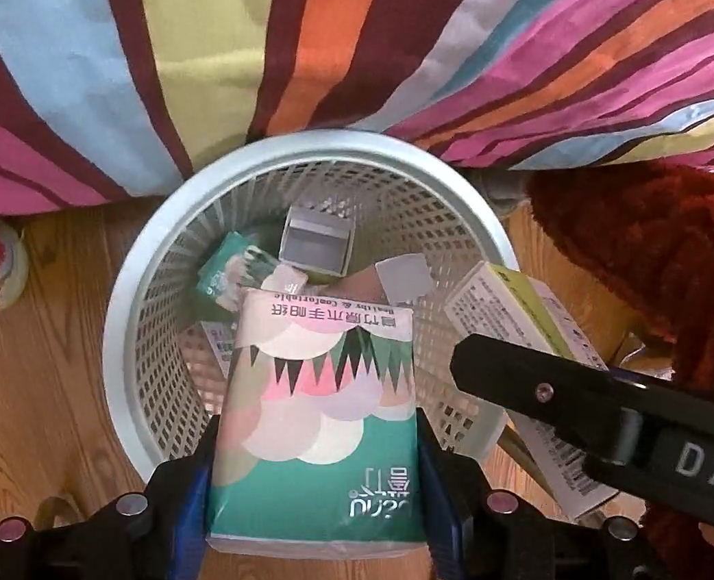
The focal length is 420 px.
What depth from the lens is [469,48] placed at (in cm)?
11.1

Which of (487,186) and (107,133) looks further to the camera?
(487,186)

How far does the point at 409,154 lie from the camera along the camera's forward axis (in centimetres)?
21.6

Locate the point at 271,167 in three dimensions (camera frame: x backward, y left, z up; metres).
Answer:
(-0.198, 0.041, 0.061)

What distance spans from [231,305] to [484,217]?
0.187 m

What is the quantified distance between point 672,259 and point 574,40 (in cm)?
20.9

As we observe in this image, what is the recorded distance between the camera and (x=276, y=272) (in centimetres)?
31.3

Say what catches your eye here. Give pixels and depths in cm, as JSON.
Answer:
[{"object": "soft tissue pack", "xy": [317, 428], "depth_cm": 8.8}, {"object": "bin", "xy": [139, 291], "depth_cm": 17.5}]

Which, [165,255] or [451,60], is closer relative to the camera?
[451,60]

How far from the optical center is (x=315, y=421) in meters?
0.089

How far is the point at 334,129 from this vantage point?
19.5 centimetres

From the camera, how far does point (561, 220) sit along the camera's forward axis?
0.358 metres

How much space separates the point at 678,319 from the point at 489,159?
0.604 ft

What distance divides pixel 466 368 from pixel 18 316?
0.423m

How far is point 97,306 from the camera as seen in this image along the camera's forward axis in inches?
14.07

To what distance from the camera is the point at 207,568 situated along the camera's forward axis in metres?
0.429

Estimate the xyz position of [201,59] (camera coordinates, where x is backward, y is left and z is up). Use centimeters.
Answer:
(-9.7, 4.0, 6.4)

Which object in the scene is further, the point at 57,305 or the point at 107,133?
the point at 57,305
